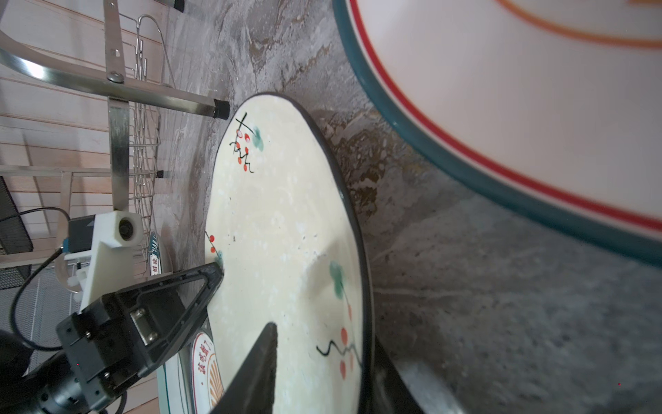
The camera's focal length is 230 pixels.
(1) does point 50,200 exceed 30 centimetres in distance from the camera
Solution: Yep
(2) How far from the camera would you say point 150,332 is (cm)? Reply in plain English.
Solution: Seen from the camera, point 150,332 lies at a depth of 18.5 centimetres.
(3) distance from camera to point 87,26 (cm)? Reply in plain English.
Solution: The distance between the camera and point 87,26 comes out to 39.8 centimetres.
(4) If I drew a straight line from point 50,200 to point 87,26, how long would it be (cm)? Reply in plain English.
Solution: The direct distance between point 50,200 and point 87,26 works out to 46.2 centimetres.
